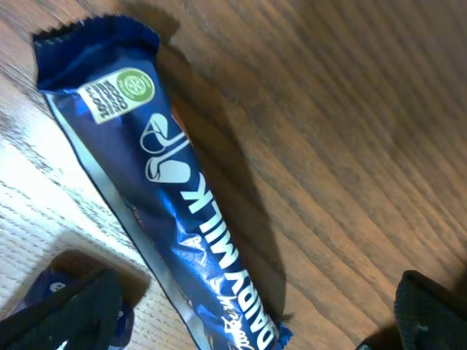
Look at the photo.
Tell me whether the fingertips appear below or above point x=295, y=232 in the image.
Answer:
below
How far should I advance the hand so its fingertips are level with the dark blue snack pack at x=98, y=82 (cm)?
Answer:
1.0 centimetres
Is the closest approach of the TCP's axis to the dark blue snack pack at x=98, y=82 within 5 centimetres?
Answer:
no
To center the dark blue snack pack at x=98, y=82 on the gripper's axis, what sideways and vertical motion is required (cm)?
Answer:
3.8 centimetres left, then 5.9 centimetres up
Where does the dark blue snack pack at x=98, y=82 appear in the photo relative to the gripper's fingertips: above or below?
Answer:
above
